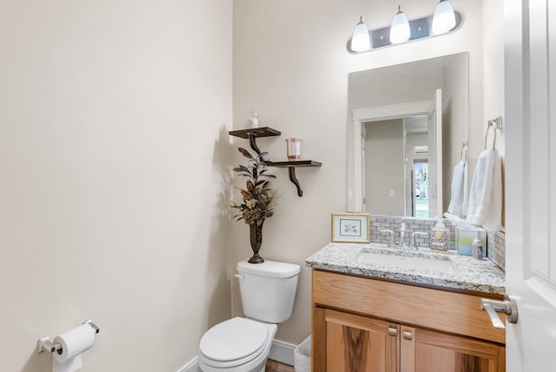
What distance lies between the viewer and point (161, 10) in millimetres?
1578

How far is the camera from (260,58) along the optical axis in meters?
2.10

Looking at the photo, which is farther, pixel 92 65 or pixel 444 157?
pixel 444 157

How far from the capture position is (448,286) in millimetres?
1111

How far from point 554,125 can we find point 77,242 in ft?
5.22

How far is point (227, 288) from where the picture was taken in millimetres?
2148

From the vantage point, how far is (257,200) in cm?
194

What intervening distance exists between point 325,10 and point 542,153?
1.76m

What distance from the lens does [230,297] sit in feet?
7.14

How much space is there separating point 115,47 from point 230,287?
5.81ft

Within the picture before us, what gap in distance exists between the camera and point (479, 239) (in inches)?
55.7

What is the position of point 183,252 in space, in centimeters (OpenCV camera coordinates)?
(-60, 43, 174)

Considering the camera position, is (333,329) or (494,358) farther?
(333,329)

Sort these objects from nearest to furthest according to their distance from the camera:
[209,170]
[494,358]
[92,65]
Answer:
1. [494,358]
2. [92,65]
3. [209,170]

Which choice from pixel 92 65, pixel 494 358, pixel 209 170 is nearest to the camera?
pixel 494 358

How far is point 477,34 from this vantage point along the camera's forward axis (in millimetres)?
1510

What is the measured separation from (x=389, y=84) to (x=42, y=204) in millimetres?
1909

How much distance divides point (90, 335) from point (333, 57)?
203 cm

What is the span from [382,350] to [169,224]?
1301 millimetres

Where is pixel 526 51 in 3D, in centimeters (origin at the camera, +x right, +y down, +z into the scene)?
(58, -31, 63)

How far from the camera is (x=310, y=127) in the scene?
193cm

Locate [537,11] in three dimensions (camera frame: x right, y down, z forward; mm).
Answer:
(557, -374, 588)
